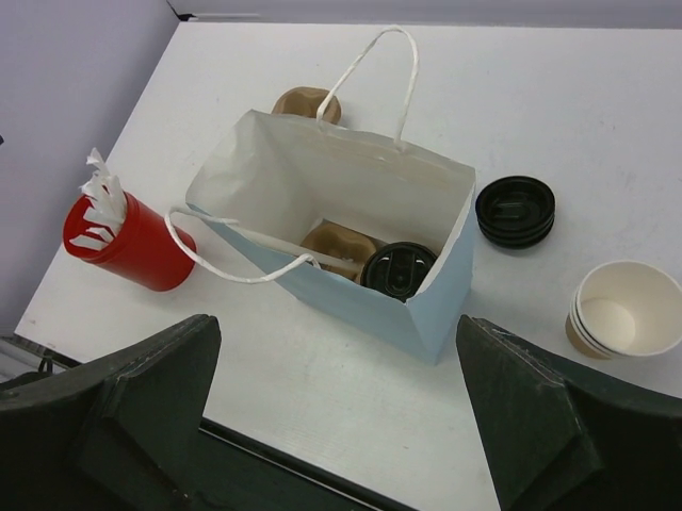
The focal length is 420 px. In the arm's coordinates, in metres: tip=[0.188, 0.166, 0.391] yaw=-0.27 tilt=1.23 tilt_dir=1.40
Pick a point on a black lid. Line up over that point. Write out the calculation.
Black lid: at (398, 269)
Where the gripper would land: (426, 377)
Error right in the image ~ -0.012 m
Error up in the image ~ 0.100 m
Image right, in the arm's axes = (cos(yaw), sin(yaw)) = (cos(-0.27), sin(-0.27)) = (0.964, -0.267)
Image up, in the arm's axes = (-sin(yaw), cos(yaw)) = (0.267, 0.964)
Move = error right * image right + error up * image up = -0.012 * (0.964, -0.267) + 0.100 * (0.267, 0.964) = (0.015, 0.100) m
Target = tip + move = (0.188, 0.166) + (0.015, 0.100) = (0.203, 0.266) m
Distance to move = sqrt(0.015**2 + 0.100**2) = 0.101 m
Lined up before the move (within 0.02 m)? 0.101 >= 0.02, so no
